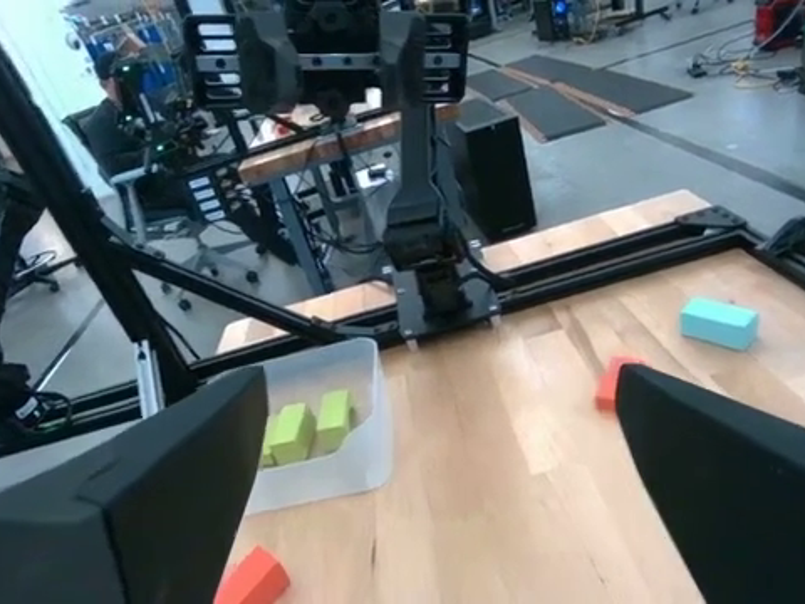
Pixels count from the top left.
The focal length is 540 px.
Determine the lateral and vertical displacement of the end effector required to align it with the red block at pixel (265,571) in the gripper's own frame. Answer in a sentence.
Answer: That's 11.3 cm to the left and 29.4 cm down.
Range to the red block at pixel (265,571)? Answer in a sentence.
Answer: It's roughly 41.8 cm from the lens.
